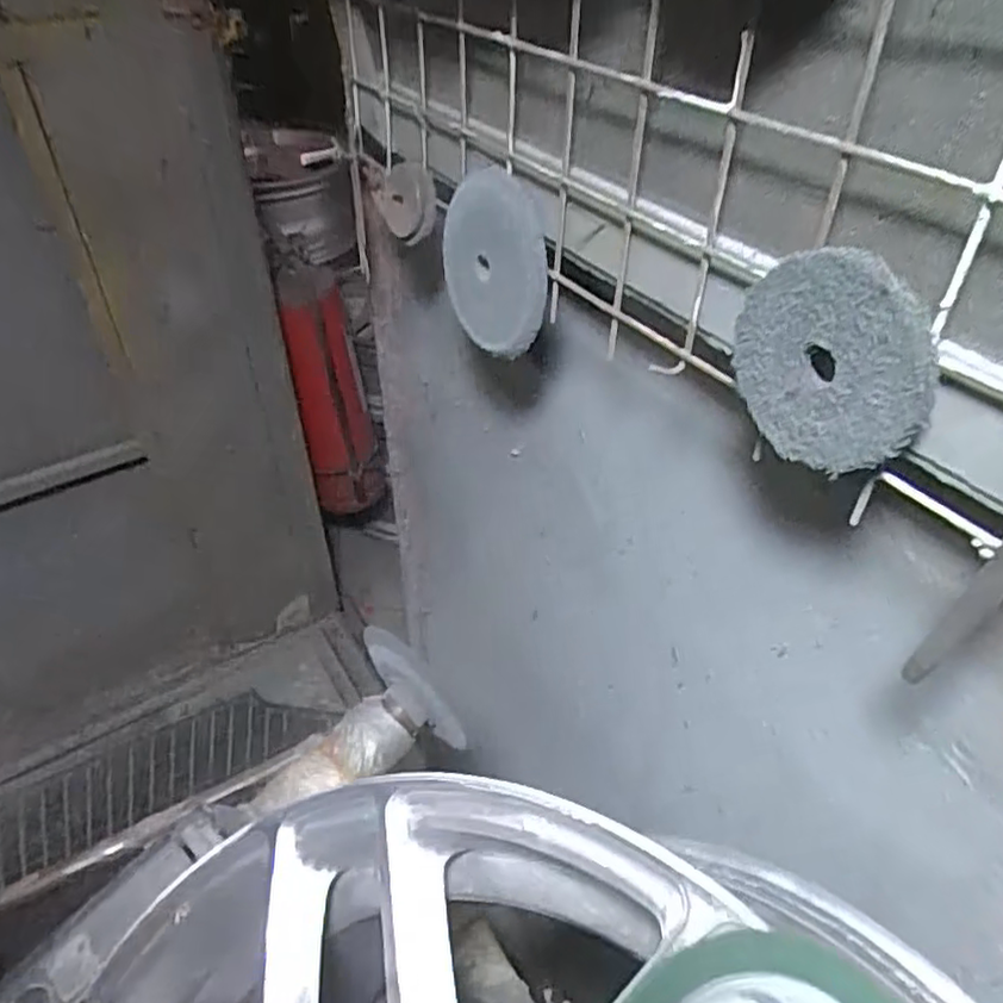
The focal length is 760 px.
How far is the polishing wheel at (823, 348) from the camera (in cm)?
29.8
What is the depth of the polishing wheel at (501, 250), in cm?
48.1
